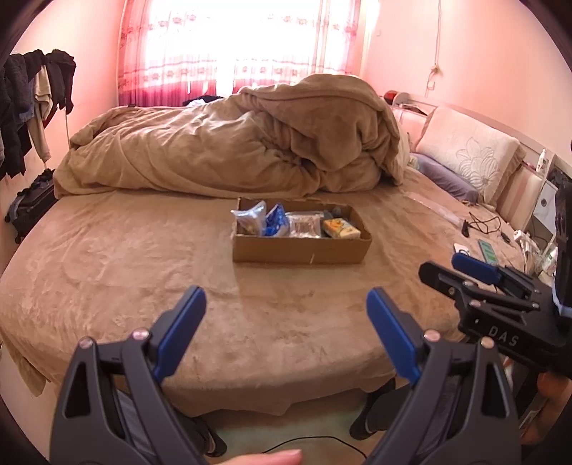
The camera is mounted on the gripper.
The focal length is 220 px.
The z-distance from the camera to the surface at column 208, row 80 is 208 cm.
The surface at column 265, row 188 appears at a camera distance of 59 cm.
The surface at column 227, row 381 sits 24 cm from the camera.
The depth of the surface at column 253, row 65 minus the depth of the surface at column 298, row 192 comes out to 147 cm.
Between the surface at column 419, row 125 and the surface at column 304, row 143, the one closer to the camera is the surface at column 304, row 143.
